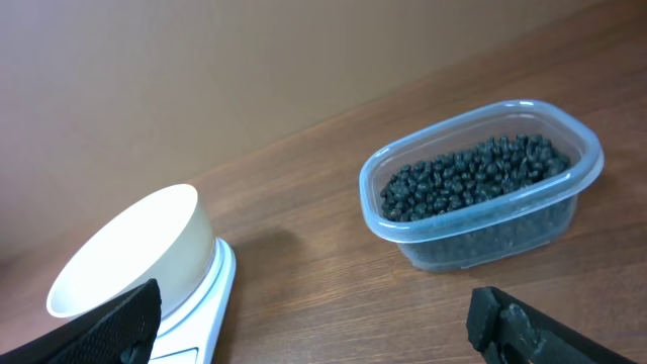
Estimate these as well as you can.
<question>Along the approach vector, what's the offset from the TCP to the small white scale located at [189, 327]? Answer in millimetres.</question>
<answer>Approximately 152 mm</answer>
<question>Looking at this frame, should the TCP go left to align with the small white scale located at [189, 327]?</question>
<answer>Yes</answer>
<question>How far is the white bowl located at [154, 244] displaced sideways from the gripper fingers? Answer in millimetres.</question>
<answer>Left by 208 mm</answer>
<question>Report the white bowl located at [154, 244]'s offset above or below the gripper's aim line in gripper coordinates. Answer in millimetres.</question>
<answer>Down by 168 mm</answer>
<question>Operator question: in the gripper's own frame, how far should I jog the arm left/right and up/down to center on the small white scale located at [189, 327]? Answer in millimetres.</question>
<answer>Left by 125 mm, down by 183 mm</answer>
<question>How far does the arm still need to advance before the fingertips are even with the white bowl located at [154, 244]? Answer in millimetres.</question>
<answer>Approximately 263 mm</answer>
